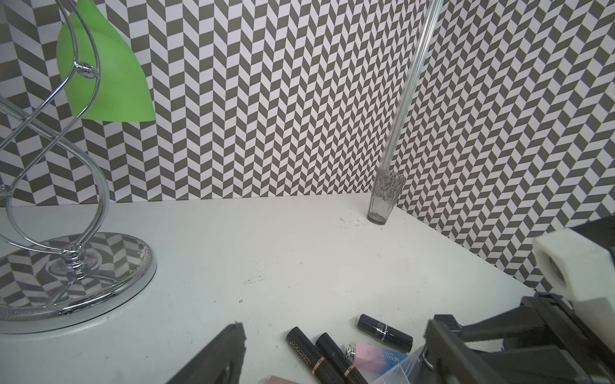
- how far do the fingers have to go forward to get to the black tube near [394, 338]
a) 85 mm
b) 125 mm
c) 58 mm
- b) 125 mm
- Shift the hand to face the black tube near [394, 338]: how much over and up or down?
a) 91 mm left, 194 mm down
b) 91 mm right, 194 mm down
c) 91 mm left, 194 mm up
d) 91 mm right, 194 mm up
- b) 91 mm right, 194 mm down
